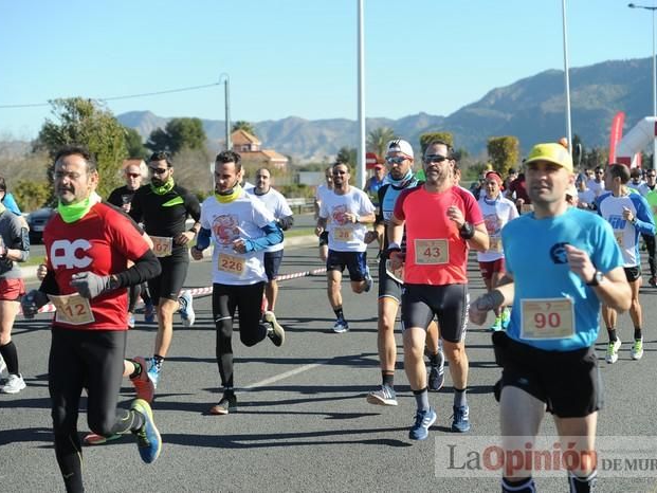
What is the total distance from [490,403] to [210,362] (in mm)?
3232

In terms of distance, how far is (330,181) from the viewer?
1214 centimetres

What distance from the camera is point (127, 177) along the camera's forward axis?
10.1 m

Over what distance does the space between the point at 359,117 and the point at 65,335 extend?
903 inches

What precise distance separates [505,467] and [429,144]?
2.87 m

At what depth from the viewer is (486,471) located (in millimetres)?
5572

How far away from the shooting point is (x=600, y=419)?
658cm

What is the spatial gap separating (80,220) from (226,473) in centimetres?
183

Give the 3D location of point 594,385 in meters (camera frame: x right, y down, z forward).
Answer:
(1.24, 0.65, 4.03)

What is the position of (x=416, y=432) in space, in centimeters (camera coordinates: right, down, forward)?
(63, 133, 618)

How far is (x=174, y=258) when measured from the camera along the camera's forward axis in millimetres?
8475

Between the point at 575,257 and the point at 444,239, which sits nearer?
the point at 575,257

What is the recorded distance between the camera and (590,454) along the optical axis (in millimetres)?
4007

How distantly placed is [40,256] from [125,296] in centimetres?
1831

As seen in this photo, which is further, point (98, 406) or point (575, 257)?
point (98, 406)

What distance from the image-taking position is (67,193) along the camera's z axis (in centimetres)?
496

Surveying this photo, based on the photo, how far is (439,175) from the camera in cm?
630

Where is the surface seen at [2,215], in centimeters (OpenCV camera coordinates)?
(-308, -30, 822)

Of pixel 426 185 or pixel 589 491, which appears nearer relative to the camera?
pixel 589 491

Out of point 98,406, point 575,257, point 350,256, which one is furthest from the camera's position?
point 350,256

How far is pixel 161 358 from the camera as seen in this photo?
796 centimetres

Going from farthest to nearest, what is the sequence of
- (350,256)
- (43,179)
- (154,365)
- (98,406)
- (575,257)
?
(43,179), (350,256), (154,365), (98,406), (575,257)

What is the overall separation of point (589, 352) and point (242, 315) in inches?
153
